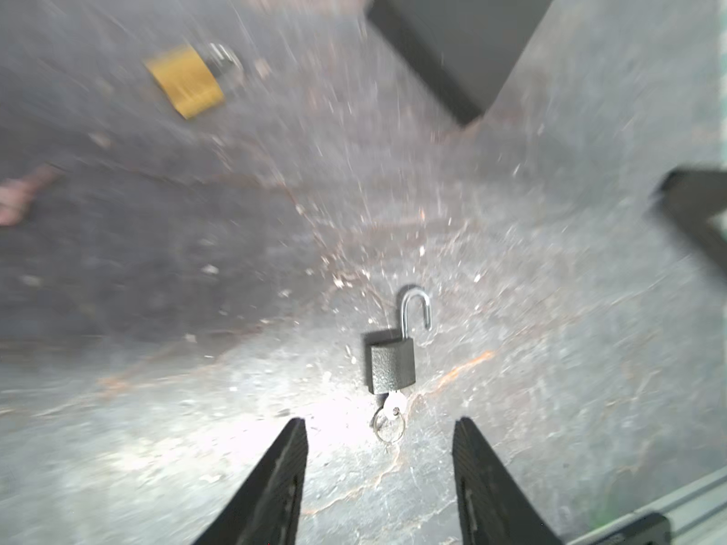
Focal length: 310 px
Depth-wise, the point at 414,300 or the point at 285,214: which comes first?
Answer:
The point at 285,214
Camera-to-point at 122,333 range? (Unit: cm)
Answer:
15.6 cm
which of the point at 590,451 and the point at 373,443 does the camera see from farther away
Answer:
The point at 590,451
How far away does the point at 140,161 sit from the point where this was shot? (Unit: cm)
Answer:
15.8 cm
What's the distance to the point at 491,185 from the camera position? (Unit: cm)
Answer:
23.8 cm
